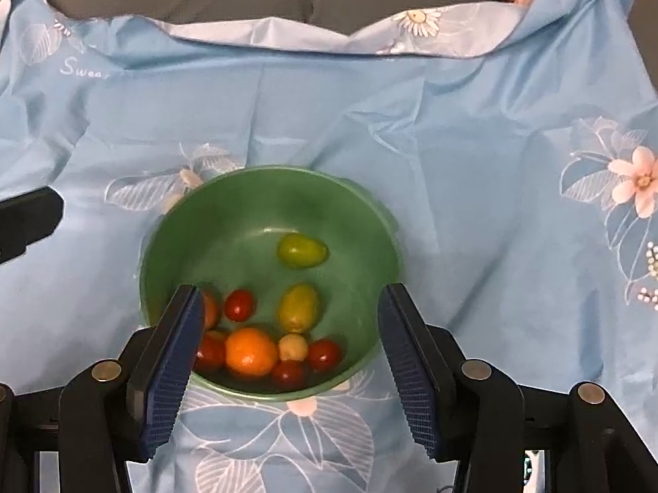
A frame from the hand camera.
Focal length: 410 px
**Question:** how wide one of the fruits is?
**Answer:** 41 millimeters

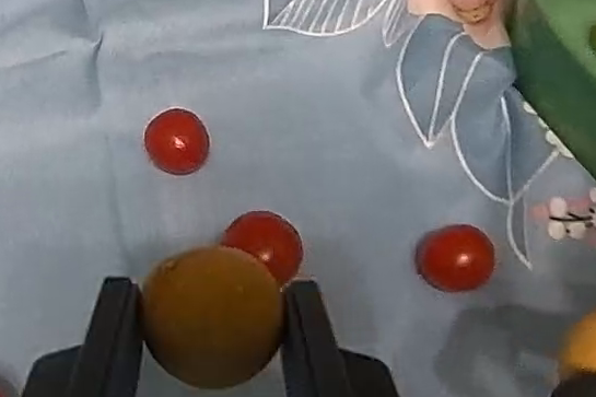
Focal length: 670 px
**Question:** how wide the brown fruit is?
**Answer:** 24 millimeters

